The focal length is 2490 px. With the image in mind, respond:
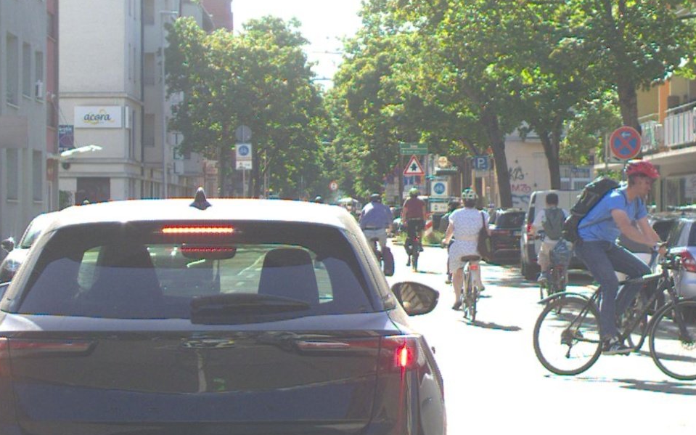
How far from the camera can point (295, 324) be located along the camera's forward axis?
8361 millimetres

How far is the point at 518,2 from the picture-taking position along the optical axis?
4736 centimetres

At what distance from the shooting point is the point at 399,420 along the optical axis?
8349 mm

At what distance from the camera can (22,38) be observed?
62.1m

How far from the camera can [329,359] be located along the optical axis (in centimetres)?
830

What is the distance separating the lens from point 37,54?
214 ft

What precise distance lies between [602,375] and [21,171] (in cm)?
4159

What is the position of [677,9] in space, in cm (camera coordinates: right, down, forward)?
(609, -382, 4603)

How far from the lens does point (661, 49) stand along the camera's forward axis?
148 ft

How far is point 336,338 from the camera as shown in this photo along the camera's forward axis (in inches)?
325

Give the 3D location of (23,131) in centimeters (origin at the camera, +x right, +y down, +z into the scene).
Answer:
(-775, -203, 5931)

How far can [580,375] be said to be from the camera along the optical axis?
21.5 m

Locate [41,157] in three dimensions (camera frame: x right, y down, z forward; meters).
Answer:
(-8.08, -1.56, 65.44)
